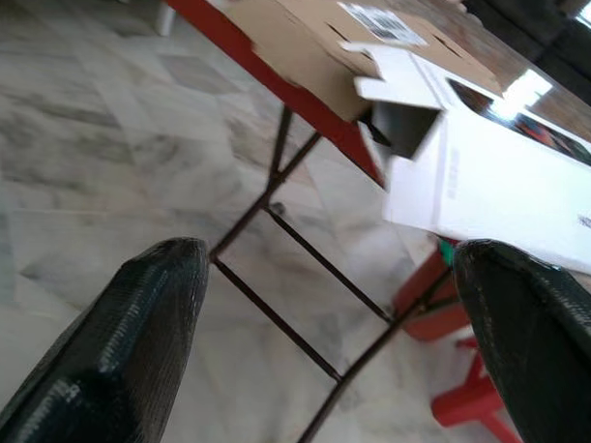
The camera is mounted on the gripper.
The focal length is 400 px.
Point (461, 238) and point (548, 138): which one is nearer to the camera?
Point (461, 238)
Let me know the depth of point (37, 211). I need it in cm.
86.9cm
If I'm looking through this camera, how far away is point (530, 434) (cm)?
7.1cm
Calculate the distance from point (37, 211) to point (496, 379). I need it in cm.
99.9cm
Along the viewing direction, how far away is point (496, 379) (cm)?
8.2cm
